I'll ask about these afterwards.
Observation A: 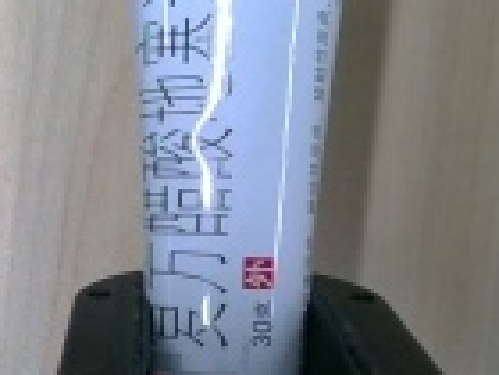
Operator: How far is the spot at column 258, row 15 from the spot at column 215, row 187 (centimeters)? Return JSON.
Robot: {"value_cm": 1.9}
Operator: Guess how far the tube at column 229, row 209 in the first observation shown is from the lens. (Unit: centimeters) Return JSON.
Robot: {"value_cm": 8.9}
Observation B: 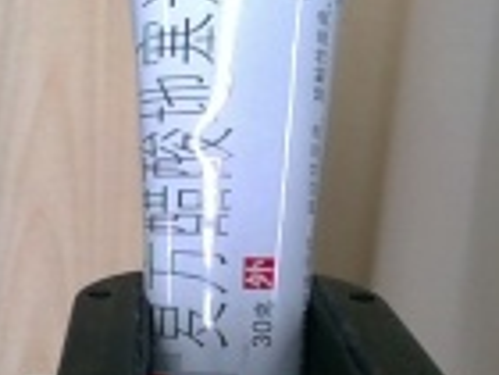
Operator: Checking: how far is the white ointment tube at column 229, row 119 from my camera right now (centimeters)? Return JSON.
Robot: {"value_cm": 8.8}
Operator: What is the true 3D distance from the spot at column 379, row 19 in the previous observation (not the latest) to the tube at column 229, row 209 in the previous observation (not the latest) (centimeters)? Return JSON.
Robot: {"value_cm": 8.0}
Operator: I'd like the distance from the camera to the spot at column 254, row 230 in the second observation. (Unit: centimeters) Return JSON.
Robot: {"value_cm": 9.0}
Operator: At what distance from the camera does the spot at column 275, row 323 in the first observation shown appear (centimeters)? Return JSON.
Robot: {"value_cm": 9.1}
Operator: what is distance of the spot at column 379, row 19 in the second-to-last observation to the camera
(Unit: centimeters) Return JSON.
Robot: {"value_cm": 15.7}
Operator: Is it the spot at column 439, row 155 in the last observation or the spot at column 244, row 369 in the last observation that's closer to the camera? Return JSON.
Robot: {"value": "spot at column 244, row 369 in the last observation"}
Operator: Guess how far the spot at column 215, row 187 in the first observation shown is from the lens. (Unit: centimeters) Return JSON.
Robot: {"value_cm": 8.9}
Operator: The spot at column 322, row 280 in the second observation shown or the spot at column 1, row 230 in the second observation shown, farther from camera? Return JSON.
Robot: {"value": "spot at column 1, row 230 in the second observation shown"}
